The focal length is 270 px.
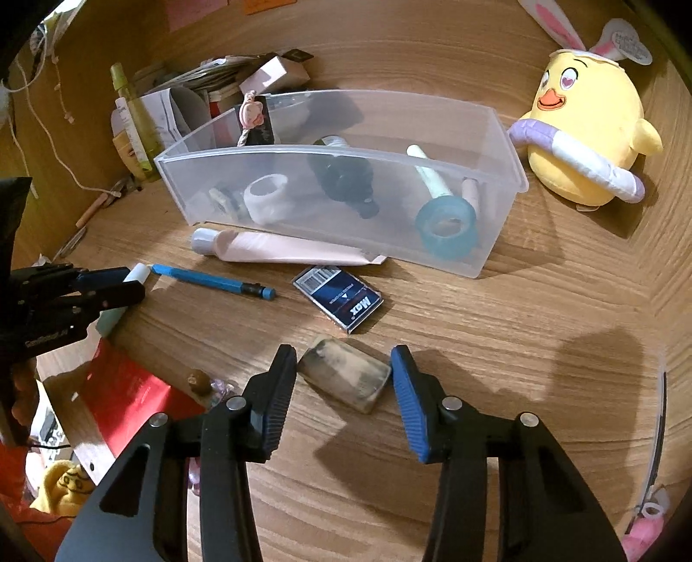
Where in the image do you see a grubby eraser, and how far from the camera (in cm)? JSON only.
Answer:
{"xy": [346, 376], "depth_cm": 11.7}

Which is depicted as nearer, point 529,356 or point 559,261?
point 529,356

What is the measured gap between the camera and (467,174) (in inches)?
4.02

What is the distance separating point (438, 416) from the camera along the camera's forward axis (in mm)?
72

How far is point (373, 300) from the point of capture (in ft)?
0.478

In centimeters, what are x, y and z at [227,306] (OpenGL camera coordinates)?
(-7.3, -1.3, -16.2)

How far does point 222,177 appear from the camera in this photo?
0.163m

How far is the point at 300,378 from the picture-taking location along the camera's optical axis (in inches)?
5.10

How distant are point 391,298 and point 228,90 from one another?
13.68 inches

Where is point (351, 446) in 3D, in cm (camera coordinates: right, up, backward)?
(0.5, -7.3, -10.6)

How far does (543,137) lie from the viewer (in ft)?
0.488

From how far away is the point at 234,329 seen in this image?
0.151 m

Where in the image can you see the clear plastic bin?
(346, 149)

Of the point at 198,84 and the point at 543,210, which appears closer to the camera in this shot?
the point at 543,210

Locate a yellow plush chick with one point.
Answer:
(584, 130)

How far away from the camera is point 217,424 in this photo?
6.5 centimetres

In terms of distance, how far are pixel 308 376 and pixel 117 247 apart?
28.3cm

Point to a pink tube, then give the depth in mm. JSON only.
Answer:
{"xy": [281, 251], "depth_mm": 170}

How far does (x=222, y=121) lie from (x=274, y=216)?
0.456 ft

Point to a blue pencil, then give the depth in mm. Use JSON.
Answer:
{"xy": [208, 279], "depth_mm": 171}

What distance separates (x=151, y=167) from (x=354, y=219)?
36.8 cm
